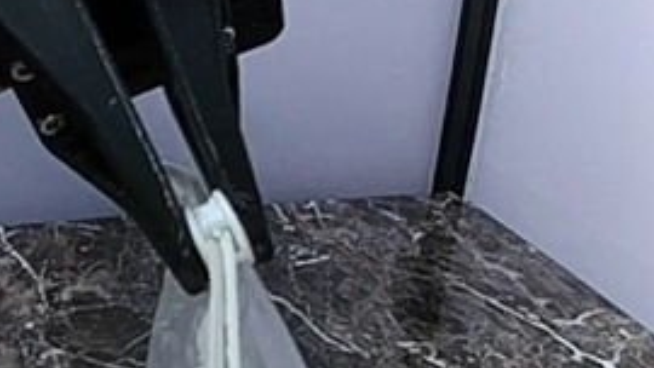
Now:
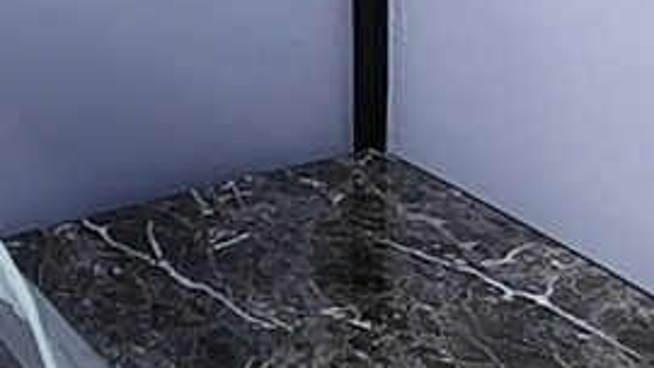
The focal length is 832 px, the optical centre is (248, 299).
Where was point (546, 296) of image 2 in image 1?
[613, 363]
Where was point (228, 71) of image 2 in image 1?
[326, 93]
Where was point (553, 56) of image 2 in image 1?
[650, 131]
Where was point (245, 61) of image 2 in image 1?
[344, 86]
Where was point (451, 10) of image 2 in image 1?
[554, 70]
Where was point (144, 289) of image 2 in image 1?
hidden
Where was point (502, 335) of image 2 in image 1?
out of view
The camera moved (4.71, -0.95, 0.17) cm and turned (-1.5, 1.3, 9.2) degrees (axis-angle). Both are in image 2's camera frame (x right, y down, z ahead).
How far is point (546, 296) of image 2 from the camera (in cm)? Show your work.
In image 1: (613, 363)
Lens distortion: too large to triangulate
Depth by eye ≈ 63.3 cm
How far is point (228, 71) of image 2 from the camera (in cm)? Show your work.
In image 1: (326, 93)
Lens distortion: small
With the camera's turn undone = (326, 93) rotated by (1.5, -1.3, -9.2) degrees = (272, 62)
Disparity in x = 272 - 228 = 44 px
Pixels from centre = 272 - 248 = 24 px
Depth = (focal length · move right - pixels from centre · move ahead) / disparity = (832 · 4.71 - 24 · 0.17) / 44 = (3918.72 - 4.08) / 44 = 3914.64 / 44 = 89.0 cm
